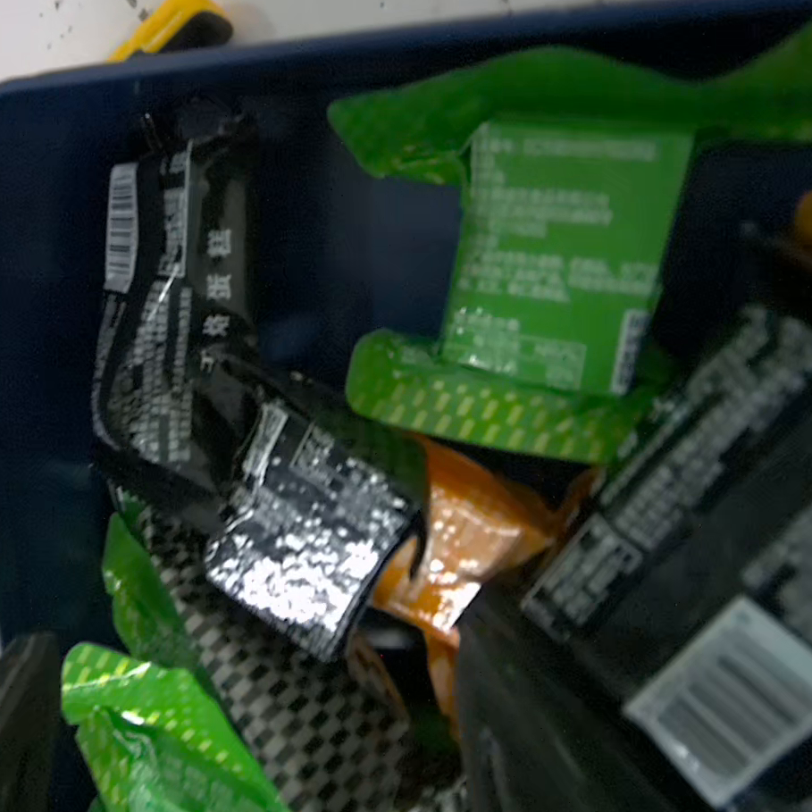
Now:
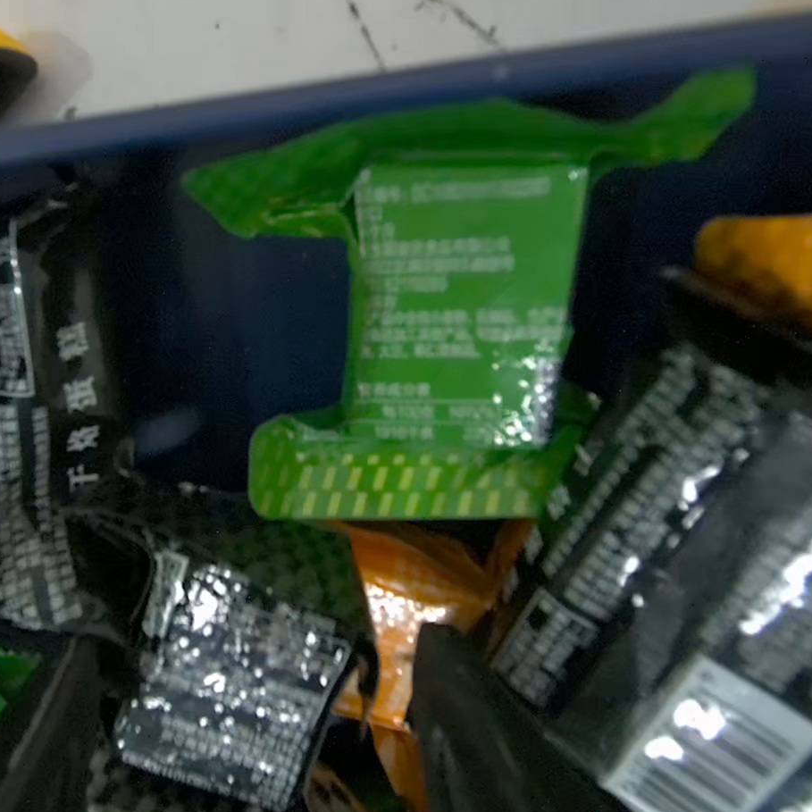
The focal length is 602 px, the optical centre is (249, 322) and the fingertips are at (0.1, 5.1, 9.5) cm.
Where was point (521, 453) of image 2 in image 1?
[602, 403]
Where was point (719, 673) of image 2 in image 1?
[756, 616]
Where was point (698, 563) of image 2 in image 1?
[748, 506]
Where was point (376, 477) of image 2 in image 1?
[462, 404]
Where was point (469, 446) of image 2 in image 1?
[551, 386]
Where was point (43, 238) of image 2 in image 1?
[210, 156]
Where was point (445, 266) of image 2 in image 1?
[546, 214]
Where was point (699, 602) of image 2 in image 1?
[746, 545]
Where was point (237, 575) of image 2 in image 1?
[324, 436]
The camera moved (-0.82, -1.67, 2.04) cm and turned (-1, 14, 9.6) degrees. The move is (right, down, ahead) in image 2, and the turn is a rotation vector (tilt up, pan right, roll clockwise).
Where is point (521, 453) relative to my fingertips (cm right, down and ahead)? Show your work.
In image 1: (602, 403)
Lens distortion: small
With the camera's turn undone = (602, 403) rotated by (1, -14, -9.6) degrees = (433, 342)
Disparity in y = 342 - 453 = -111 px
Pixels from centre = 342 - 322 = 20 px
Depth = (focal length * move down - pixels from centre * move ahead) / disparity = (602 * (-1.67) - 20 * 2.04) / (-111) = (-1005.34 - 40.8) / (-111) = -1046.14 / (-111) = 9.4 cm
Right of the camera ≈ 4.3 cm
Down from the camera ≈ 1.9 cm
From the fingertips = (right, down, depth) - fingertips = (4.3, 1.9, 9.4) - (0.1, 5.1, 9.5) = (4.2, -3.2, -0.1) cm
If I closed now, would that point be between the fingertips? no
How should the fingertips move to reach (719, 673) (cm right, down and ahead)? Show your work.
In image 1: (756, 616)
Lens distortion: small
With the camera's turn undone = (756, 616) rotated by (1, -14, -9.6) degrees = (574, 496)
Disparity in y = 496 - 673 = -177 px
Pixels from centre = 496 - 322 = 174 px
Depth = (focal length * move down - pixels from centre * move ahead) / disparity = (602 * (-1.67) - 174 * 2.04) / (-177) = (-1005.34 - 354.96) / (-177) = -1360.3 / (-177) = 7.7 cm
Right of the camera ≈ 6.0 cm
Down from the camera ≈ 4.2 cm
From the fingertips = (right, down, depth) - fingertips = (6.0, 4.2, 7.7) - (0.1, 5.1, 9.5) = (5.9, -0.9, -1.8) cm
If I closed now, would that point be between the fingertips? no
